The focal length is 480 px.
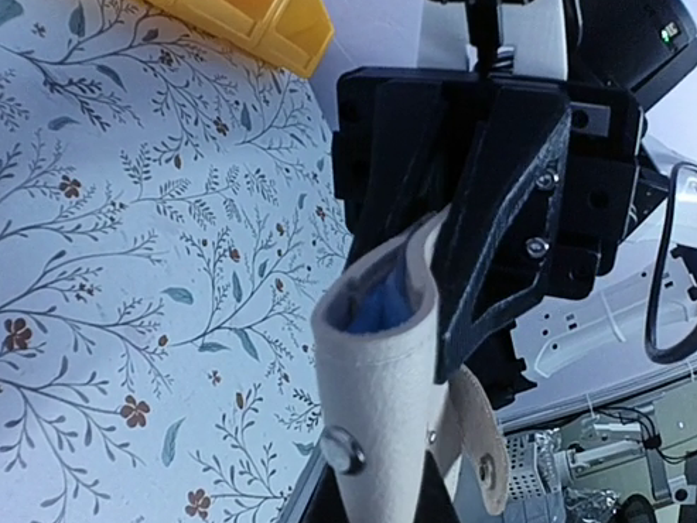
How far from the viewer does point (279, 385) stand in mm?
348

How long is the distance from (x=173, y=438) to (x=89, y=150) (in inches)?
6.65

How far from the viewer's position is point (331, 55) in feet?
2.17

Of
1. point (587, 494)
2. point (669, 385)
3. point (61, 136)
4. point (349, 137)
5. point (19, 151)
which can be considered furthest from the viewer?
point (587, 494)

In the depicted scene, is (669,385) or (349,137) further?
(669,385)

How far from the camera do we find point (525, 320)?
0.47m

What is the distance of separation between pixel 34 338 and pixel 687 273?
49.0 centimetres

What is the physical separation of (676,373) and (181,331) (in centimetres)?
75.4

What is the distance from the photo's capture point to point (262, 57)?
1.516 feet

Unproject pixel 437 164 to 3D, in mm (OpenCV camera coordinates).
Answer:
(23, -25, 122)

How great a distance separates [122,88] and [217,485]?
0.845 feet

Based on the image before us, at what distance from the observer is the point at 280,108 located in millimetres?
508

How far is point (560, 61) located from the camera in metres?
0.13

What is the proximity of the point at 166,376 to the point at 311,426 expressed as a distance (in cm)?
14.8

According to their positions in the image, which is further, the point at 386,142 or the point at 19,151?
the point at 19,151

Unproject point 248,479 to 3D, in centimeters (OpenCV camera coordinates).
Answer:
(-6.4, 13.8, 28.0)

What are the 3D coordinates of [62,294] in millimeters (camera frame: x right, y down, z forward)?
(-140, 18, 209)

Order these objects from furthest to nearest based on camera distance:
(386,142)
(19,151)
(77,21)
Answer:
(77,21) > (19,151) > (386,142)

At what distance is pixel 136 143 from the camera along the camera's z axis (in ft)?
0.94

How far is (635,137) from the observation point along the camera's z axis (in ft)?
0.41

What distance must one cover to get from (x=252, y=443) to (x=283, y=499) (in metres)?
0.05

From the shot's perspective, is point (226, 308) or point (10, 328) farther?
point (226, 308)

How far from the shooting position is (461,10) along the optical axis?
0.13 meters
